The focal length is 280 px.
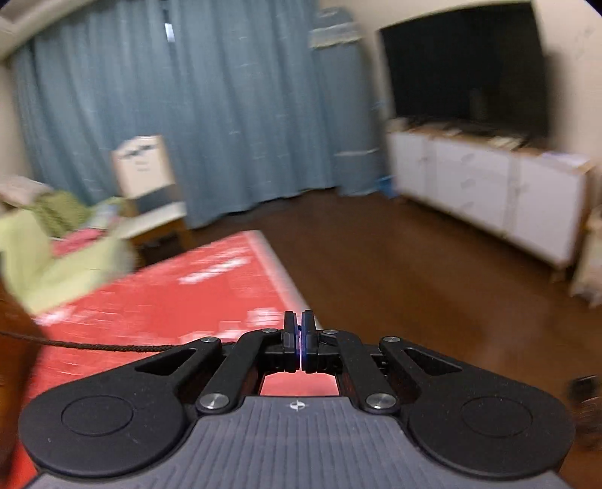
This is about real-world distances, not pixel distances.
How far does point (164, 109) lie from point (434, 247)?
225.3 cm

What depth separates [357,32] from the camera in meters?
1.70

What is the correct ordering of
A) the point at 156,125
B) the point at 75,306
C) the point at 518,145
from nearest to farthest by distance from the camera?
the point at 75,306, the point at 518,145, the point at 156,125

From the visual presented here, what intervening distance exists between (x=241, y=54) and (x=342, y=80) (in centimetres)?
90.0

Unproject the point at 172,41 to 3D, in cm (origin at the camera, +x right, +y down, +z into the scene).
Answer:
(-105.7, -179.8, 166.5)

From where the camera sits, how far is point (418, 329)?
1015 millimetres

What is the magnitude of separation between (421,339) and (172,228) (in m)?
1.46

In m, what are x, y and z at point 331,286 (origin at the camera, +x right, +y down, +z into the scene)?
(0.160, 0.151, 1.364)

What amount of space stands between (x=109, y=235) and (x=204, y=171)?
1.02 m

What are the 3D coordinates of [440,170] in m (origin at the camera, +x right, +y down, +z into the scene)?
(0.884, -0.535, 1.542)

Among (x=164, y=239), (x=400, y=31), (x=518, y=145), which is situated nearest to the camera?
(x=518, y=145)

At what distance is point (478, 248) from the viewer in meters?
1.37

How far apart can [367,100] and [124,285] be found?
90.51 inches

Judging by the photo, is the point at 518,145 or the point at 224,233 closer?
the point at 518,145

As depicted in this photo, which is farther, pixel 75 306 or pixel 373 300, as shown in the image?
pixel 373 300

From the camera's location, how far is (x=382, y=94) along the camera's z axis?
2.00 meters

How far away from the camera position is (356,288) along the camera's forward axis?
4.331 feet

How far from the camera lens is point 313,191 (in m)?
2.74

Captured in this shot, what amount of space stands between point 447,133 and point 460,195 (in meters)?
0.40

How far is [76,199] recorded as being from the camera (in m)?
1.64

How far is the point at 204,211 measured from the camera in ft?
7.95

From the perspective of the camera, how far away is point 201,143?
85.58 inches

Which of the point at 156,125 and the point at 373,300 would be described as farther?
the point at 156,125
